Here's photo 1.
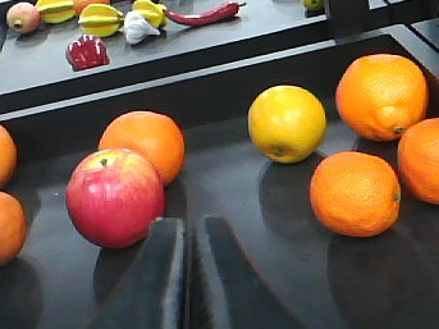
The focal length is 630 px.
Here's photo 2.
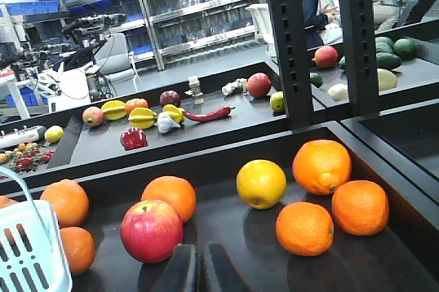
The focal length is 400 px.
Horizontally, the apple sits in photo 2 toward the left.
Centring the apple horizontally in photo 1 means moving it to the right.
